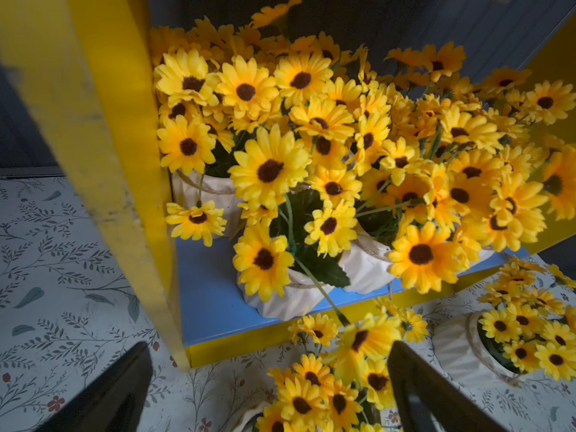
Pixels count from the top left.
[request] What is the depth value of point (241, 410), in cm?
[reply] approx. 29.4 cm
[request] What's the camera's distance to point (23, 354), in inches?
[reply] approx. 10.3 in
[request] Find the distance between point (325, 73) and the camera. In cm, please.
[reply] approx. 15.6 cm
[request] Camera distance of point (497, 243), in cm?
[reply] approx. 15.6 cm
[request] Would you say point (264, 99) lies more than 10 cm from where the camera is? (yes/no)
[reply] yes
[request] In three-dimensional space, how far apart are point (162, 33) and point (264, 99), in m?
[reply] approx. 0.081 m
